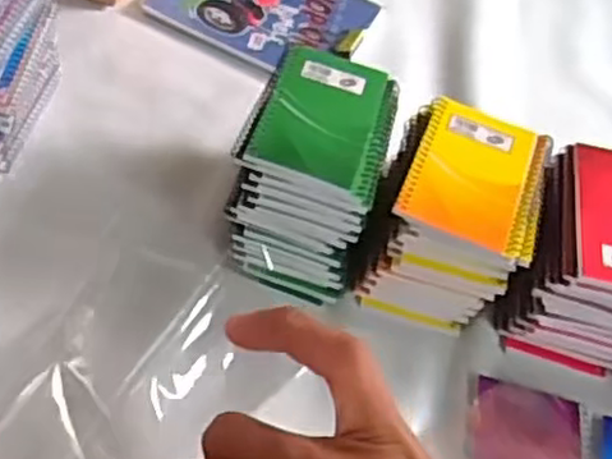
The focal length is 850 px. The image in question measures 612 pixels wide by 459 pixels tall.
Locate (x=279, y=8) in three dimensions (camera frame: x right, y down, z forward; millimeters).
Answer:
(-29, -239, 907)

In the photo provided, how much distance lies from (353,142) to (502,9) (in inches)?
17.40

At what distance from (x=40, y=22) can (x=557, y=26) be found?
1.961 feet

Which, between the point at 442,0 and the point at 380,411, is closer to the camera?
the point at 380,411

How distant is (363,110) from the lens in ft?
2.160

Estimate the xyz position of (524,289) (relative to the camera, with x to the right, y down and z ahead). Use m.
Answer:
(0.168, 0.046, 0.691)

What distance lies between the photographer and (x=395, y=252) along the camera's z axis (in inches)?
26.76

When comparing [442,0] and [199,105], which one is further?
[442,0]

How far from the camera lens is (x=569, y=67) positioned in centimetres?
95.5

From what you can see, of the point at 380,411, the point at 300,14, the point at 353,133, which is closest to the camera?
the point at 380,411

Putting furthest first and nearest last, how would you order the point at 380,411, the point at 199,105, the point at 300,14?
the point at 300,14 > the point at 199,105 > the point at 380,411

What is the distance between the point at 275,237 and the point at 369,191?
0.297ft

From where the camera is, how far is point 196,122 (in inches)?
31.55

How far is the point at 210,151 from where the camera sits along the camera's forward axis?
0.787 metres

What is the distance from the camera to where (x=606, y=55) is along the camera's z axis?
38.65 inches

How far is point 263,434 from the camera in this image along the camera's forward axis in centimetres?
23.7

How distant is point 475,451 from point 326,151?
9.76 inches

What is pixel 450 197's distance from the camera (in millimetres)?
645

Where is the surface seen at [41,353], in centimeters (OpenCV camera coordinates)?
(-20.0, 9.4, 62.8)

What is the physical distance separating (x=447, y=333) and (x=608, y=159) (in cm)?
18.6

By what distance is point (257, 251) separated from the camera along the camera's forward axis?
0.687m

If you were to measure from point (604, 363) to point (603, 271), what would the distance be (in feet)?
0.346

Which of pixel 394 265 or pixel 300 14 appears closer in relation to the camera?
pixel 394 265
